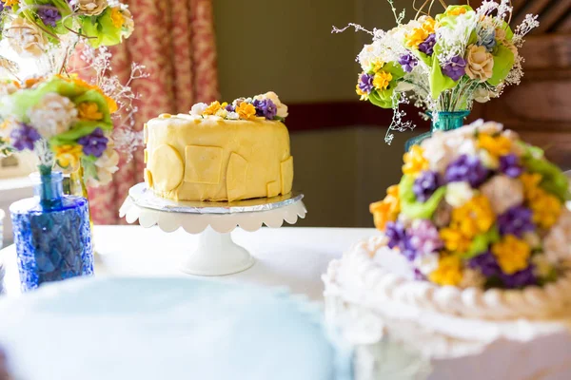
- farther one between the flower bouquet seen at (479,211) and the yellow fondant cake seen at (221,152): the yellow fondant cake
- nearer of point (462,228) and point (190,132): point (462,228)
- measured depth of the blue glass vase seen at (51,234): 1.1 m
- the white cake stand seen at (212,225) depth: 1.2 m
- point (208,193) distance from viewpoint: 1.3 m
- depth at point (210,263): 1.3 m
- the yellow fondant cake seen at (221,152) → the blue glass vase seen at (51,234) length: 0.3 m
